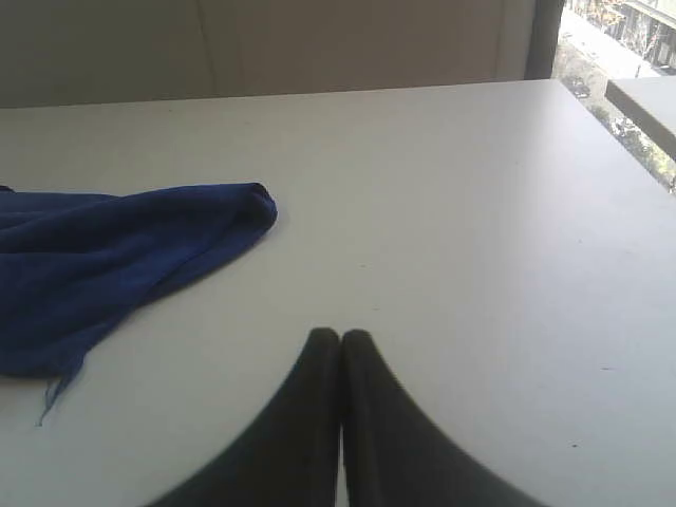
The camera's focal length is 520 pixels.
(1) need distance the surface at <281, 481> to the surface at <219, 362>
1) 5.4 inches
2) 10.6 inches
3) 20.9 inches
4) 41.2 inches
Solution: 2) 10.6 inches
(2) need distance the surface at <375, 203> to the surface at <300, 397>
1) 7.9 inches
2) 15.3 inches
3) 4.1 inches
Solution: 2) 15.3 inches
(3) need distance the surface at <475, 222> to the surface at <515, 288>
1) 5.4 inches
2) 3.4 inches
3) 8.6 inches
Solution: 2) 3.4 inches
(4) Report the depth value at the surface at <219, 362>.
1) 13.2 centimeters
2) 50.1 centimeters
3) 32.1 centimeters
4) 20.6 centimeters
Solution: 3) 32.1 centimeters
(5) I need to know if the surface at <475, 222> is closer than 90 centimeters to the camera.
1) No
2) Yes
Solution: 2) Yes
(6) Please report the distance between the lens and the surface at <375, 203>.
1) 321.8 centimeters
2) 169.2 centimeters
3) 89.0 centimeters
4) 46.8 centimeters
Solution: 4) 46.8 centimeters
